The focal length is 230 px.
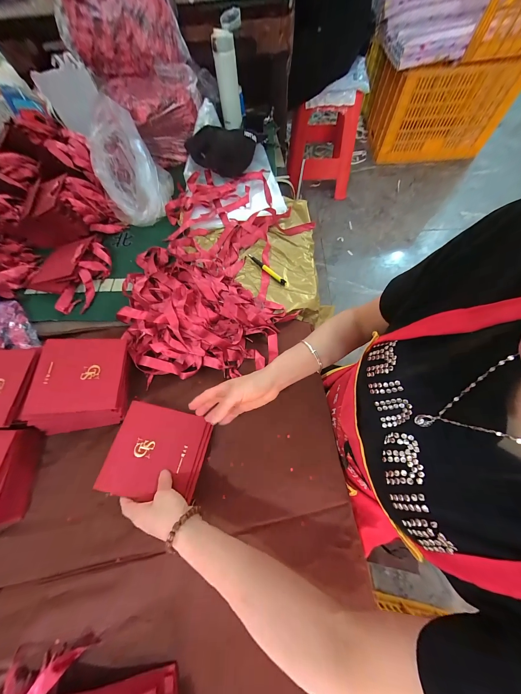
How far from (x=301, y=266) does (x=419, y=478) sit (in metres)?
0.485

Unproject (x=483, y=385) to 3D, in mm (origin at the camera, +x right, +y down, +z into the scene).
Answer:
(165, 28, 169)

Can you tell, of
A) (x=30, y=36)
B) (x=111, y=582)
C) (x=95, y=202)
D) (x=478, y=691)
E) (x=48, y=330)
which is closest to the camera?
(x=478, y=691)

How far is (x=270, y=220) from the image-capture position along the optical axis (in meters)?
0.633

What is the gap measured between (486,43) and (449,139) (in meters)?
0.388

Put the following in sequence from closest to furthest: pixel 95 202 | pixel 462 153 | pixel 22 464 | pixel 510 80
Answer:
1. pixel 22 464
2. pixel 95 202
3. pixel 510 80
4. pixel 462 153

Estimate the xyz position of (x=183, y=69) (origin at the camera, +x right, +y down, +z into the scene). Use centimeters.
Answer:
(-20.1, -72.2, 59.1)

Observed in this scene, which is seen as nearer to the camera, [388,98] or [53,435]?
[53,435]

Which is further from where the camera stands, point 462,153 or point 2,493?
point 462,153

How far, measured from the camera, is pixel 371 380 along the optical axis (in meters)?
0.241

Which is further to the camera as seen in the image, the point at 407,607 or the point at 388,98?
the point at 388,98

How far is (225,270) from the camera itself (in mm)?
566

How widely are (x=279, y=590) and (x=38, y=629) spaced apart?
0.375 meters

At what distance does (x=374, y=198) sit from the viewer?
4.895 ft

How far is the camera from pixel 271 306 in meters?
0.514

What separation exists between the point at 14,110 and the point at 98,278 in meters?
1.593

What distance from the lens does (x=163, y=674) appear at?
291mm

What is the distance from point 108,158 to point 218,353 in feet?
2.101

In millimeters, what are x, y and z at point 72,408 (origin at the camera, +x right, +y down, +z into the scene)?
(-322, 105, 390)

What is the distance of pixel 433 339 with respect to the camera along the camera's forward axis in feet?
0.657

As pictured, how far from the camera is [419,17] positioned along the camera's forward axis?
1278 millimetres

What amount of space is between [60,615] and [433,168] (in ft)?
8.481

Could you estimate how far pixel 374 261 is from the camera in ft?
4.089
